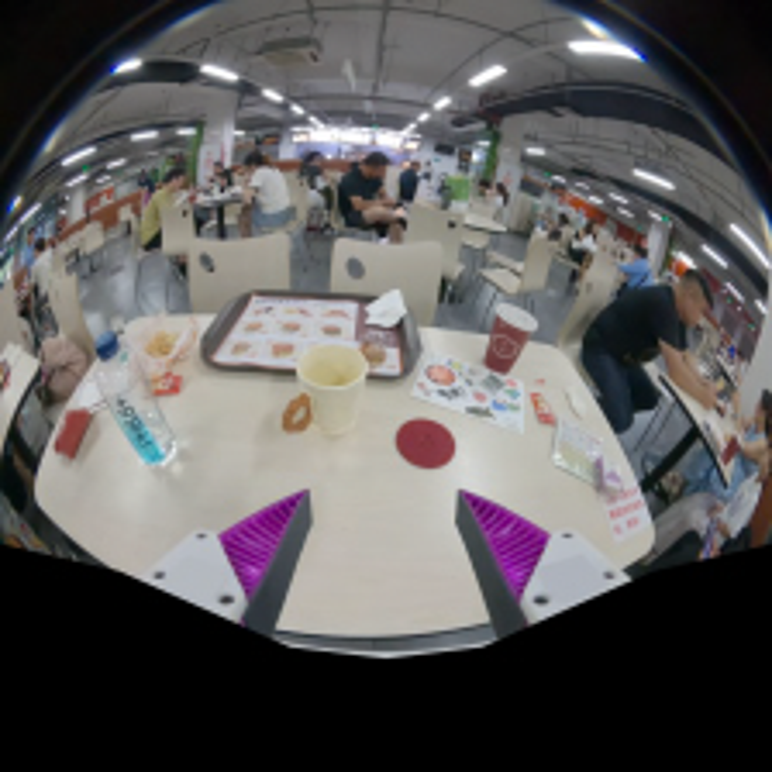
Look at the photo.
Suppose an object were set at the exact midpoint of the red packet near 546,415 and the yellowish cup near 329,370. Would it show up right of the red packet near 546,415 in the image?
no

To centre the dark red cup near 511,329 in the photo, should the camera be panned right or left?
right

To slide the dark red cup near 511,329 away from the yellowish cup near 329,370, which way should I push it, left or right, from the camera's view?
right

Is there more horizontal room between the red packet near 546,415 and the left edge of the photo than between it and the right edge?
yes

